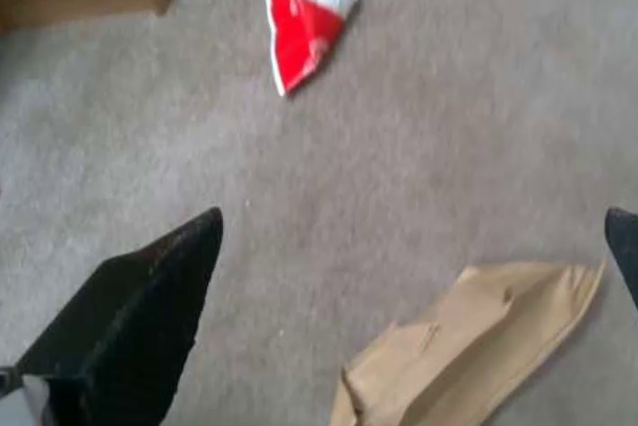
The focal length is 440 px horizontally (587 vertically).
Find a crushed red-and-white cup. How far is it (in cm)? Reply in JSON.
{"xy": [306, 20], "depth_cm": 47.8}
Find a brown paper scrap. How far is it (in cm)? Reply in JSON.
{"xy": [454, 369], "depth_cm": 29.2}
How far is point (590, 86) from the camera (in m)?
0.368
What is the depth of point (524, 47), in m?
0.406
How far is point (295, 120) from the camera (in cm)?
46.4
